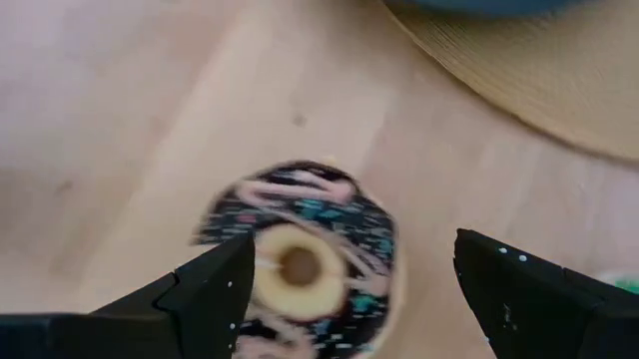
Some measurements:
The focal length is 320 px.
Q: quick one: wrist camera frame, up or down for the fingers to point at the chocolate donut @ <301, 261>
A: Down.
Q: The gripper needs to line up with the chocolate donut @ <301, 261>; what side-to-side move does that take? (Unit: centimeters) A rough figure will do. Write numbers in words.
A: Two centimetres to the left.
